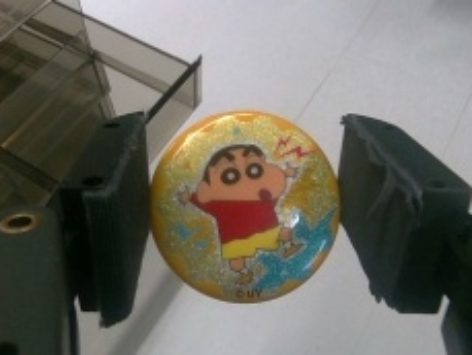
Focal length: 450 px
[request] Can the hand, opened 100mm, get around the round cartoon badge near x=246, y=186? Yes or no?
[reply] Yes
